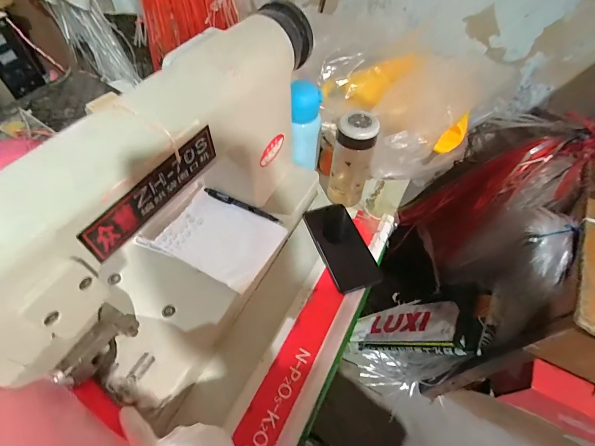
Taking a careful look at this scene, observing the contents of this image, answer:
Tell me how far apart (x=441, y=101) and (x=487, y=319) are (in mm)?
547

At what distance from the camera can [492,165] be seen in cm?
75.6

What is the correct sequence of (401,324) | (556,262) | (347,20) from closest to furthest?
1. (556,262)
2. (347,20)
3. (401,324)

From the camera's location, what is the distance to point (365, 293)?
522 mm

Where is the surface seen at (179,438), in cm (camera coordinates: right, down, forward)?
(-11.3, 20.6, 31.3)

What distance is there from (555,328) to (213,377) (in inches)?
24.54

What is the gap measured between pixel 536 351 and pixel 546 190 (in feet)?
1.097

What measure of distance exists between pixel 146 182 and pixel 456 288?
88.1 cm

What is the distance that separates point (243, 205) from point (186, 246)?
108 millimetres

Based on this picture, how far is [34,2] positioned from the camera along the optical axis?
1.348m

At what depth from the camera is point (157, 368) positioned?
0.396 metres

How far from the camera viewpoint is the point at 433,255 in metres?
1.102

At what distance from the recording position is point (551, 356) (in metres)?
0.586

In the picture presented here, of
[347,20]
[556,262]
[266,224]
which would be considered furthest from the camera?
[347,20]

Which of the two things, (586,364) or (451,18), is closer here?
(586,364)

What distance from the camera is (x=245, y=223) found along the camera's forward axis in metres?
0.513

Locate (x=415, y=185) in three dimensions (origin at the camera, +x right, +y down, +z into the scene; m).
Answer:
(0.393, -0.126, 1.086)

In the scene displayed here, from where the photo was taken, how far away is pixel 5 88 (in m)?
1.268

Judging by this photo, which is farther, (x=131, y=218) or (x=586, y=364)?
(x=586, y=364)

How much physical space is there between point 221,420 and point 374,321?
75.7 centimetres

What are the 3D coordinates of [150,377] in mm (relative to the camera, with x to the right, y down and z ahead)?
(-175, 183, 388)

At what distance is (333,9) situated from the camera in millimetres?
811

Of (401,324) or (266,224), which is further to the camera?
(401,324)
